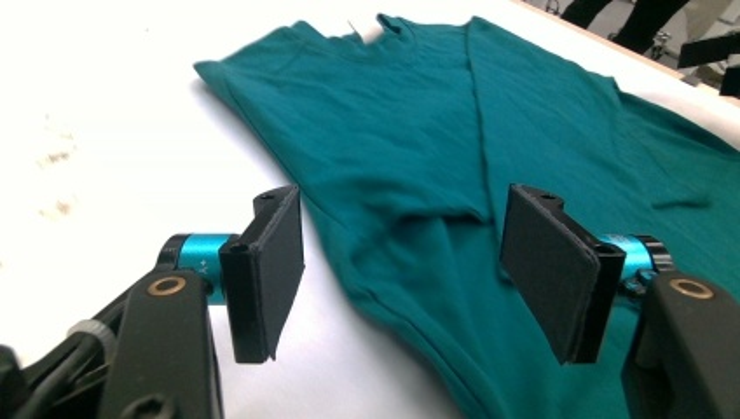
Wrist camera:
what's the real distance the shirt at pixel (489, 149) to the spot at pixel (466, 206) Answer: 6.6 centimetres
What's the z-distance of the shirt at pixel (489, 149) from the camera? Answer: 25.3 centimetres
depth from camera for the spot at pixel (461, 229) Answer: 20.0 centimetres
